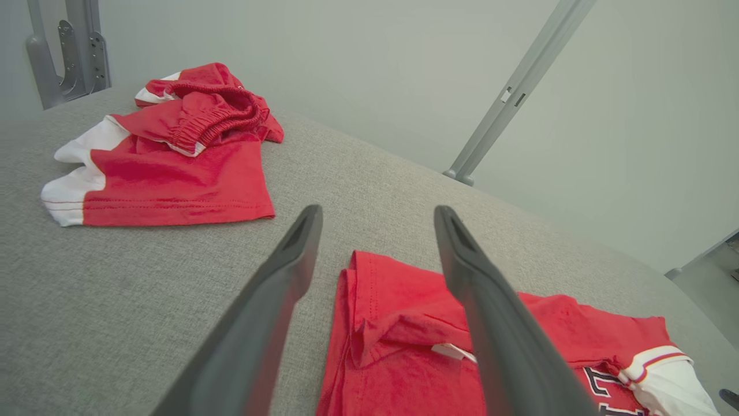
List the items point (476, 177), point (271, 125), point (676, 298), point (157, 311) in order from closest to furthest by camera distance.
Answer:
point (157, 311) → point (271, 125) → point (676, 298) → point (476, 177)

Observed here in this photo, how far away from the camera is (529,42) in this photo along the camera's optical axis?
0.582 meters

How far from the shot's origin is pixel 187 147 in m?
0.236

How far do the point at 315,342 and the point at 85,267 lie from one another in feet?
0.499

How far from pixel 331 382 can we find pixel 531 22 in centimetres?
70.5

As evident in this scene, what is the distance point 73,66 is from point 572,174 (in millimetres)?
1237

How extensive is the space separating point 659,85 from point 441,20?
49.0 cm

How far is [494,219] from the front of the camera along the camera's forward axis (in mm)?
399

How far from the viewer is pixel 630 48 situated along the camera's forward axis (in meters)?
0.546

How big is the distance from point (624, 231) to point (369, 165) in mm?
907

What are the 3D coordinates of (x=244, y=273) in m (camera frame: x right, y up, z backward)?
(-0.090, -0.053, -0.205)

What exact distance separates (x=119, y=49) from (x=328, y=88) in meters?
0.489

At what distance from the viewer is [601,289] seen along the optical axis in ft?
1.229

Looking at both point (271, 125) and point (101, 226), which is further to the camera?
point (271, 125)

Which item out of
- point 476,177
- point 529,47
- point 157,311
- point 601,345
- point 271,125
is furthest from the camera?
point 476,177

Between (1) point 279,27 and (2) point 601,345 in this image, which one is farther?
(1) point 279,27

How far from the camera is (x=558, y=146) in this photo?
69.9 centimetres

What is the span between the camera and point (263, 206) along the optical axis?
24.7 centimetres

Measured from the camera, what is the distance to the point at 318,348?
0.616 ft

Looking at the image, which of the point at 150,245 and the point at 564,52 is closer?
the point at 150,245

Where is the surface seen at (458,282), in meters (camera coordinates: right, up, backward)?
(0.027, -0.024, -0.084)

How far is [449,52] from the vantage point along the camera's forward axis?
61.0 cm

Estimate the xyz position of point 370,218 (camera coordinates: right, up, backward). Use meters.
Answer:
(0.002, -0.020, -0.298)
